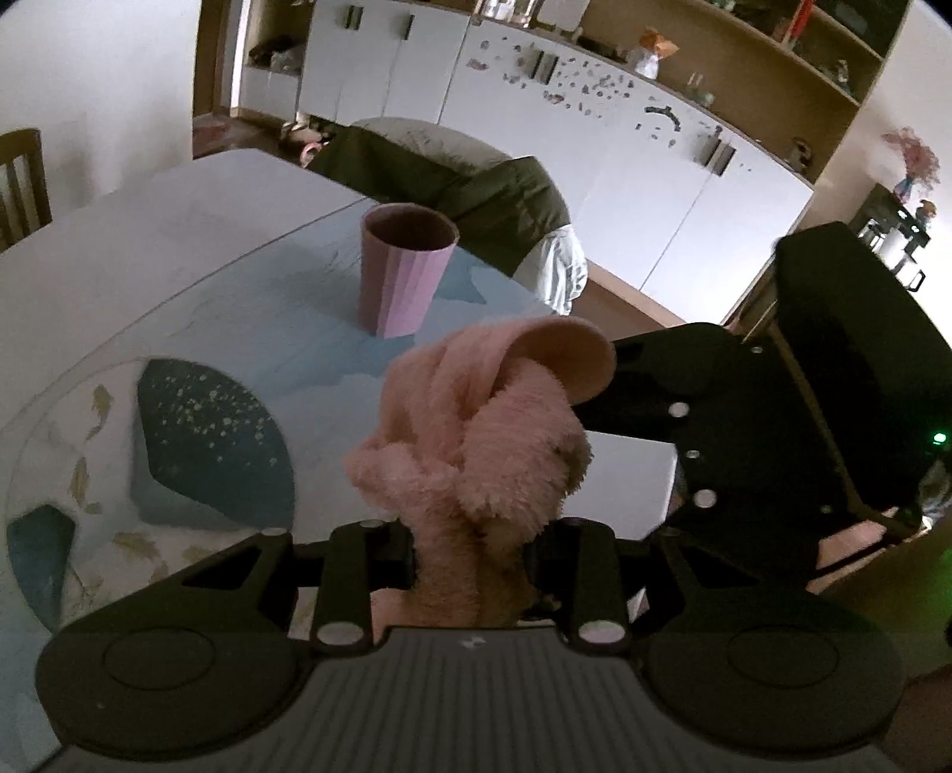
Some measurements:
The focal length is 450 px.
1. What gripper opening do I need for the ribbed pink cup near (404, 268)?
6.8 centimetres
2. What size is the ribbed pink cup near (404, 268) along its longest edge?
11.7 centimetres
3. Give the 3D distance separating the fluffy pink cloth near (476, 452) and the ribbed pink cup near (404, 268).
24.0 centimetres
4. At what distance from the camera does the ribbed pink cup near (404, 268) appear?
32.5 centimetres
